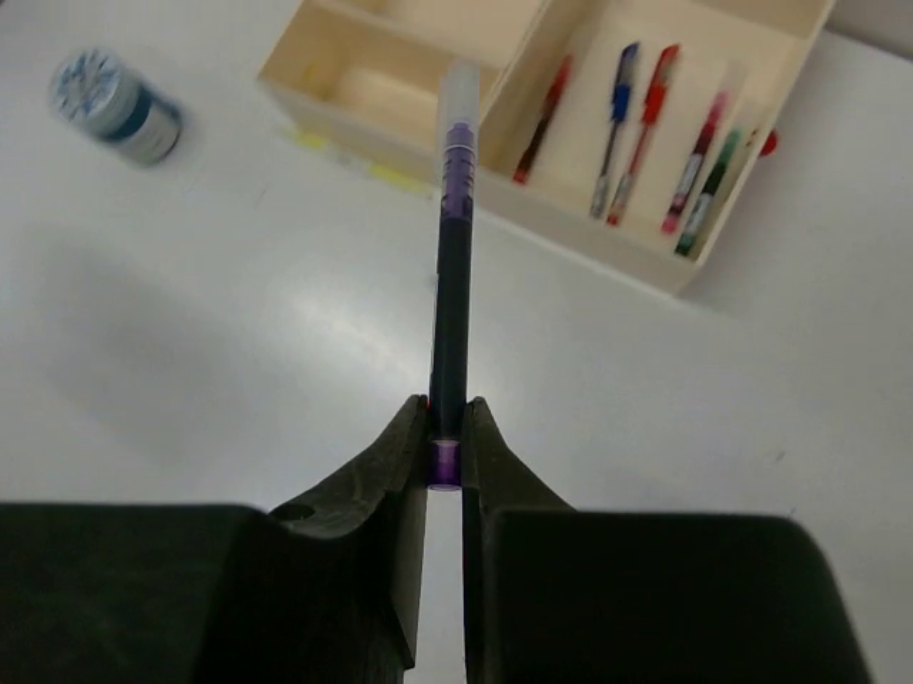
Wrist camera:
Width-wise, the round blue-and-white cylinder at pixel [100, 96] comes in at 2.3 inches.
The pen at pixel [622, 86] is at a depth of 16.4 inches.
